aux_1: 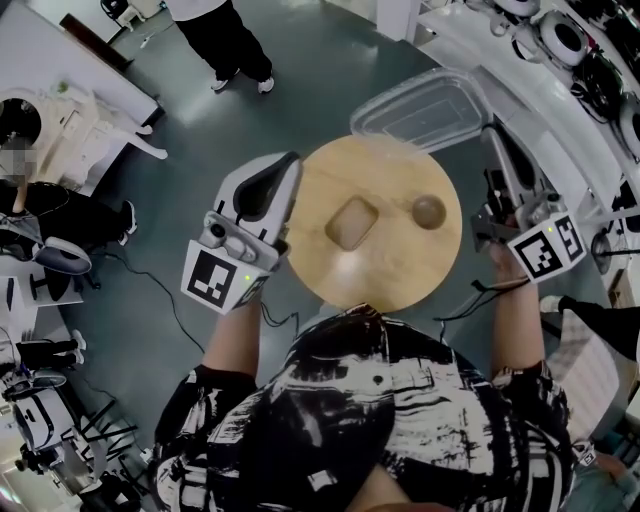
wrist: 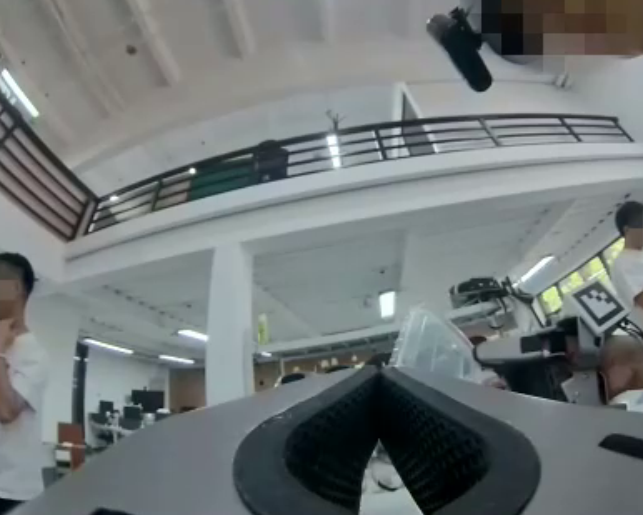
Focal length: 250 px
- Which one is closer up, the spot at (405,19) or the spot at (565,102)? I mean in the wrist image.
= spot at (565,102)
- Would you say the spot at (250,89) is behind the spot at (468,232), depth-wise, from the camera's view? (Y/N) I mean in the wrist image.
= Y.
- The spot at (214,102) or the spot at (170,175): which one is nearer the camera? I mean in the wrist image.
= spot at (170,175)
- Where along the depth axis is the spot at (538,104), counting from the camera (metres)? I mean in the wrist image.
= 2.66
